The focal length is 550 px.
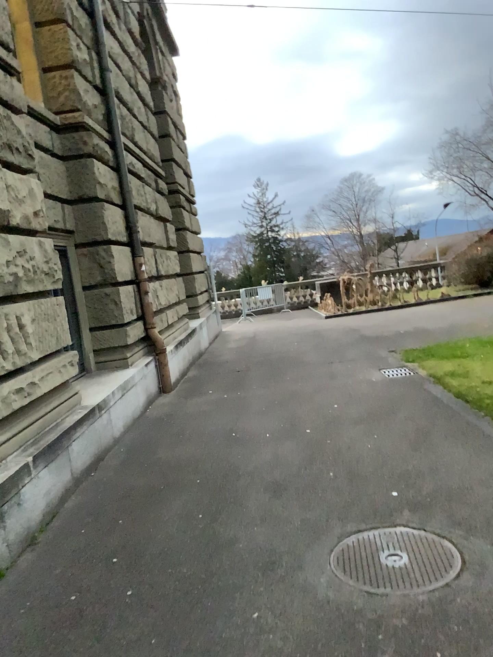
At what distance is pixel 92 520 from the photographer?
3582mm

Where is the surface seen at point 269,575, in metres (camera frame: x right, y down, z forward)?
(0.12, 1.28, 2.75)

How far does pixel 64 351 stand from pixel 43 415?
76 centimetres

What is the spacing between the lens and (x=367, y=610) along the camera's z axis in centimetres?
238

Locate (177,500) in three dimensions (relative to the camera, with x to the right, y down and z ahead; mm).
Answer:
(-473, 1245, 3799)

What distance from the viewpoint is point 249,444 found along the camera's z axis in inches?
194

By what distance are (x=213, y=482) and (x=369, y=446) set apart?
1.33 metres

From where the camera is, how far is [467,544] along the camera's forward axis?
2.83 meters

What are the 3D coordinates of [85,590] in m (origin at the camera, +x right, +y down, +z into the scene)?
(-0.81, 1.37, 2.78)

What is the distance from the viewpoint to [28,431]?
3883mm

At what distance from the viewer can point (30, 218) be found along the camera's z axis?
4.38m

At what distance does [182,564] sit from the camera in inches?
116

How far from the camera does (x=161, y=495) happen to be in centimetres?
391

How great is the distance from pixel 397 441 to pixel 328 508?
4.26ft

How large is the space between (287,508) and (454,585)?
4.01 ft

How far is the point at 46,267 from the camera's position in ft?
15.0
